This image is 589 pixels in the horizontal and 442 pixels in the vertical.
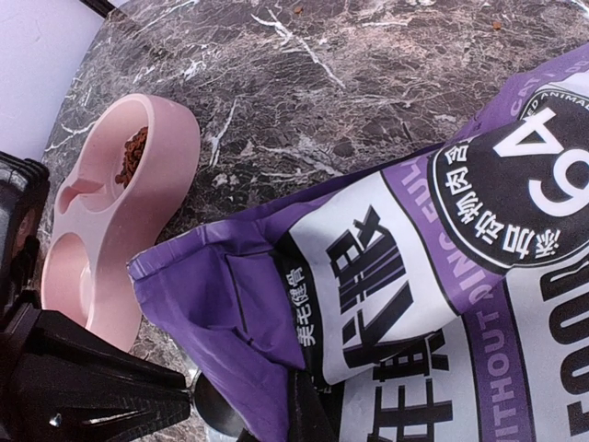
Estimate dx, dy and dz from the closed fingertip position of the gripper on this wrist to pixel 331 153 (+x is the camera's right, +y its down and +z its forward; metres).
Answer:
(0.034, -0.103, 0.140)

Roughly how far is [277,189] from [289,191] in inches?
0.43

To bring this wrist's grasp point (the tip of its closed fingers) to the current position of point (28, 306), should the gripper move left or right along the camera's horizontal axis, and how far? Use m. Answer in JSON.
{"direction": "left", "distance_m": 0.137}

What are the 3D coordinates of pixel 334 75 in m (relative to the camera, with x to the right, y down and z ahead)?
(0.041, -0.124, 0.247)

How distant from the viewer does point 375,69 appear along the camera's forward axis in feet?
0.763

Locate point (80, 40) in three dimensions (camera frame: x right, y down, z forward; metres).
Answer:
(-0.472, -0.414, 0.535)

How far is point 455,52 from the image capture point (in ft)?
0.674

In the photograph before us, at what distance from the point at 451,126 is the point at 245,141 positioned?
17.0cm

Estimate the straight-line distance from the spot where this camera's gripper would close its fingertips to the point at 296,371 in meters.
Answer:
0.010

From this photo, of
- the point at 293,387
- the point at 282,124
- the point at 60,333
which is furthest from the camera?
the point at 282,124

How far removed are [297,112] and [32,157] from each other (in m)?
0.588

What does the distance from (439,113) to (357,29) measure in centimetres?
11.6

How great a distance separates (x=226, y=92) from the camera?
294mm

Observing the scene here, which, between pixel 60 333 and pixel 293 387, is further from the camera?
pixel 60 333

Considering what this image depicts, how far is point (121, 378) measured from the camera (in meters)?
0.113

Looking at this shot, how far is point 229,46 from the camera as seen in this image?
311 millimetres

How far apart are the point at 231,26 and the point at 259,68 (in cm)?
9.6

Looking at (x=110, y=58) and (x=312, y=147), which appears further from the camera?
(x=110, y=58)

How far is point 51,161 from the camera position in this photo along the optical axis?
0.458 metres

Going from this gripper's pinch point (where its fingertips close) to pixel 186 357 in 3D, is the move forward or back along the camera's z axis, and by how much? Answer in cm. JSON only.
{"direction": "forward", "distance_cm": 15.7}

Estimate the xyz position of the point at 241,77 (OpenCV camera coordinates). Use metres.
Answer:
(-0.044, -0.143, 0.290)

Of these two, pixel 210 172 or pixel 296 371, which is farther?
pixel 210 172

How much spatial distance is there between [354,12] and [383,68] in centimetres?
8.0

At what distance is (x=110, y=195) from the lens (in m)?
0.317

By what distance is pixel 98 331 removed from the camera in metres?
0.249

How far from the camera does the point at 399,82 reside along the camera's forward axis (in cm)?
22.1

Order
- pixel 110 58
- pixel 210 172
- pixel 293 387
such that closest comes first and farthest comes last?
pixel 293 387 → pixel 210 172 → pixel 110 58
